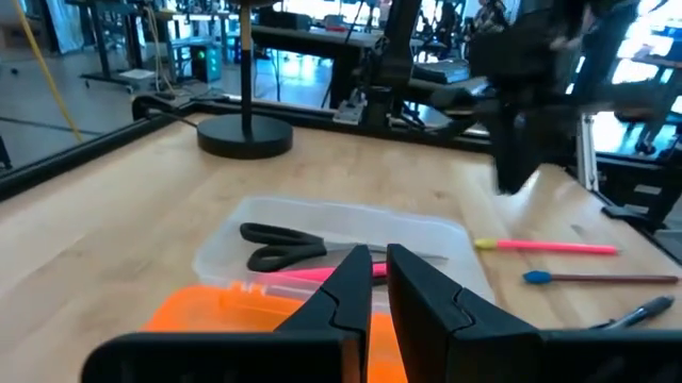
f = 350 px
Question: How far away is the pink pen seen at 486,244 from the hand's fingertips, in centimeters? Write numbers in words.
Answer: thirty-one centimetres

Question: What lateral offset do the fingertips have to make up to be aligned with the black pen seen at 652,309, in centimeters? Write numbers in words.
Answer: right by twenty-seven centimetres

